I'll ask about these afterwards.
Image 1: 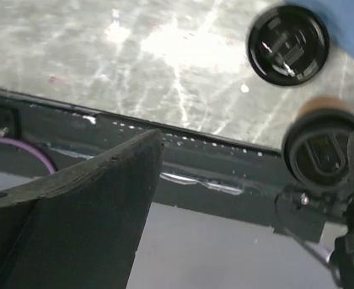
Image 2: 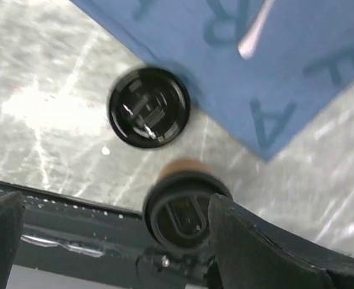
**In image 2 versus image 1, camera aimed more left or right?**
right

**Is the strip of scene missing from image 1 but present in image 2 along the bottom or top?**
top

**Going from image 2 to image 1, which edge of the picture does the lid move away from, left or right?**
left

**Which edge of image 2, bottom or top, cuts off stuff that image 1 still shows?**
bottom

